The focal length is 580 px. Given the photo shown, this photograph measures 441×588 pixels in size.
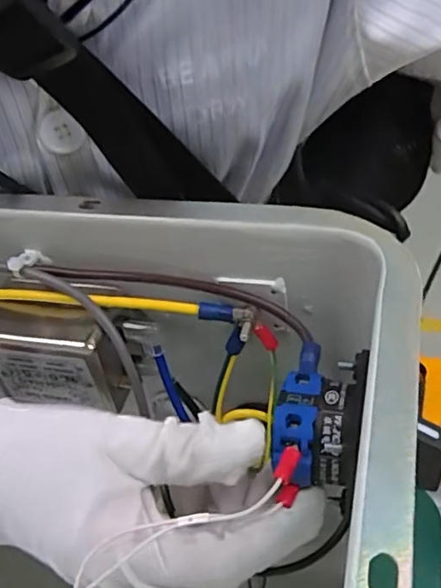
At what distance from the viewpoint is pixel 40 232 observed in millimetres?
265

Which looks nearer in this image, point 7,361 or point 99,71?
point 99,71

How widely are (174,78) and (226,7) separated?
0.110 ft

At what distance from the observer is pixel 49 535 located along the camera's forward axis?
208 mm

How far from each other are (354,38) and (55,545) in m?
0.245

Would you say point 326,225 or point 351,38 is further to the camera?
point 351,38

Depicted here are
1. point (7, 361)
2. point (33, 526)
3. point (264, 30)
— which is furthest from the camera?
point (7, 361)

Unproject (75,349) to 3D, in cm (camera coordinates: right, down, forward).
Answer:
(-6.2, 2.4, 25.0)

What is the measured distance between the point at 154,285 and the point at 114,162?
59 mm

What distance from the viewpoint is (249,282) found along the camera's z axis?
24.6cm

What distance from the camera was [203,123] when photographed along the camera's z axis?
262 millimetres

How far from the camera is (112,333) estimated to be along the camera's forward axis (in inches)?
9.98

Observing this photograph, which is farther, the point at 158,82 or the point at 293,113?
the point at 293,113

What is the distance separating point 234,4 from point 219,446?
167mm

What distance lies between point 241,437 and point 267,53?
15.6cm

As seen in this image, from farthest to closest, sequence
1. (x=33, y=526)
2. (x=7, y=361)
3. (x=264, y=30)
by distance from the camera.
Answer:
(x=7, y=361), (x=264, y=30), (x=33, y=526)

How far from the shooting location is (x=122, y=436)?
21.4cm

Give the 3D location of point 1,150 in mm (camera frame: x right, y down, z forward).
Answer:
(-94, -61, 258)

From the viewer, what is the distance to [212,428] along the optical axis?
0.204 metres

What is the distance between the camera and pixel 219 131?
0.872 ft

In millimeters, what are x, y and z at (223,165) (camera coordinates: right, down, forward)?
(2, -61, 285)

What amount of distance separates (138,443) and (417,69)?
23.4 centimetres

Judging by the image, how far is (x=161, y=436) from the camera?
0.685 feet
